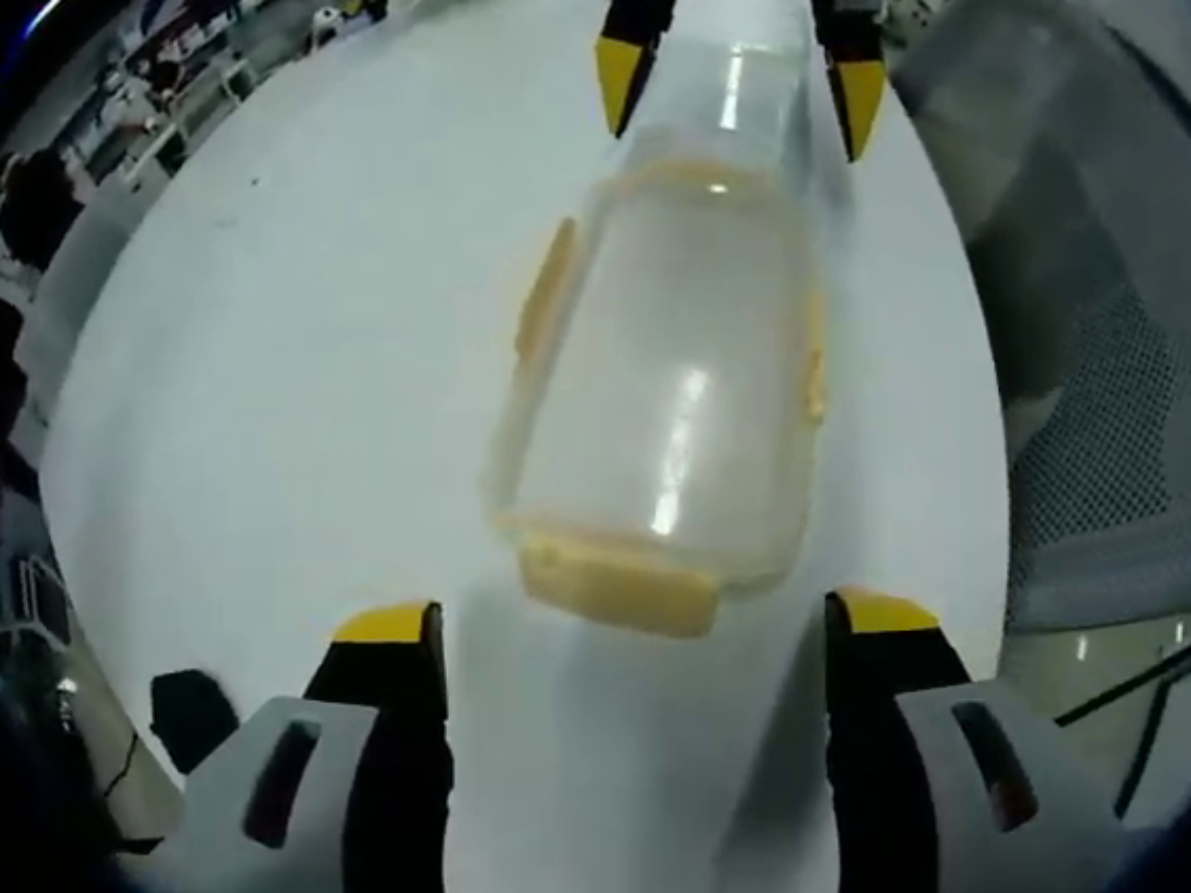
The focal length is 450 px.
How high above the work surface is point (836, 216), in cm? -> 0.0
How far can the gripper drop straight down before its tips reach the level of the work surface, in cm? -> 2.0
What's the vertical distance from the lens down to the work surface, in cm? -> 15.3
